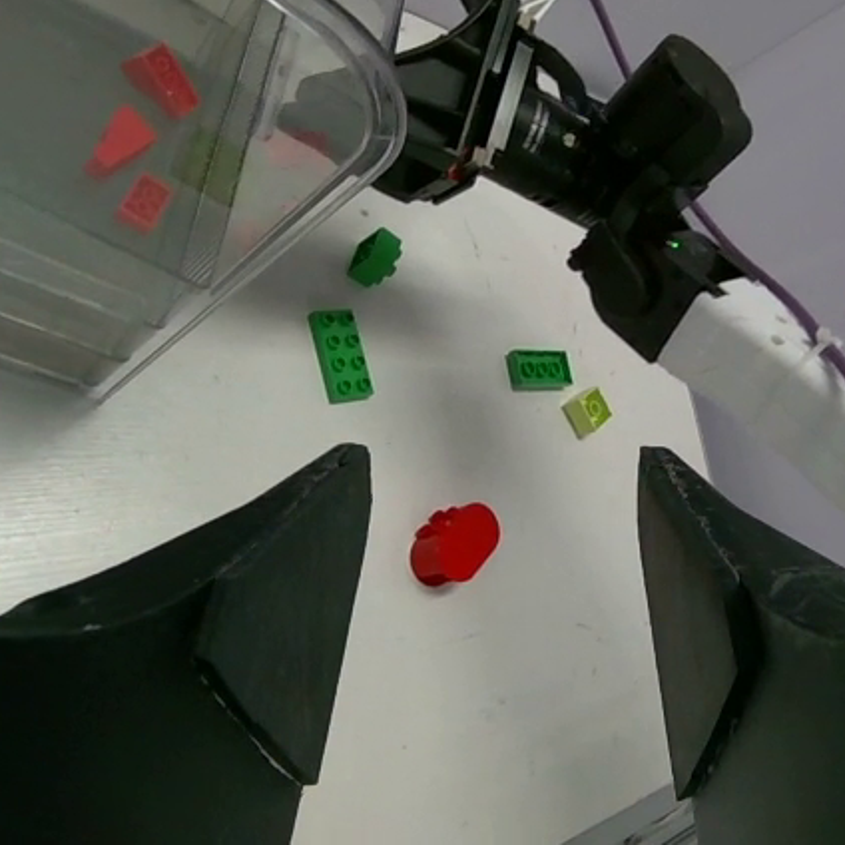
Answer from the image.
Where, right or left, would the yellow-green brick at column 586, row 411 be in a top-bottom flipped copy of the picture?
Right
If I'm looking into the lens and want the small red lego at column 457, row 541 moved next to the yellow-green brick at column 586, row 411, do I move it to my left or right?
Left
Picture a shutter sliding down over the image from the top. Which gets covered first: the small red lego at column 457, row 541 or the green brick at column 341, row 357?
The green brick
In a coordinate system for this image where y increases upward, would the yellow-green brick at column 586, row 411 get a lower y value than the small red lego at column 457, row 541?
No
